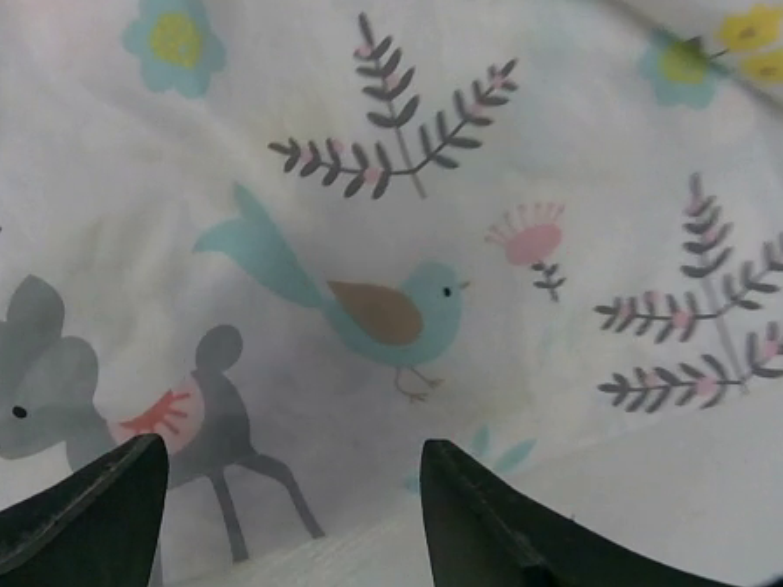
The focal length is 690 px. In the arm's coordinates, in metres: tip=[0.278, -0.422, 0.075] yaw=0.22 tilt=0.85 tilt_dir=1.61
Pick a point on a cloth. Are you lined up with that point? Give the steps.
Cloth: pixel (303, 210)
Spot straight below the gripper: (266, 426)
Error right in the picture ~ 0.009 m
Error up in the picture ~ 0.060 m
Picture right, in the arm's axes = (cos(yaw), sin(yaw)) = (cos(0.22), sin(0.22)) = (0.976, 0.218)
Picture up, in the arm's axes = (-sin(yaw), cos(yaw)) = (-0.218, 0.976)
Move = error right * picture right + error up * picture up = 0.009 * (0.976, 0.218) + 0.060 * (-0.218, 0.976) = (-0.004, 0.061) m
Goal = tip + move = (0.278, -0.422) + (-0.004, 0.061) = (0.274, -0.361) m
Length of the move = sqrt((-0.004)**2 + 0.061**2) = 0.061 m
Lined up (within 0.02 m)? 0.061 >= 0.02, so no
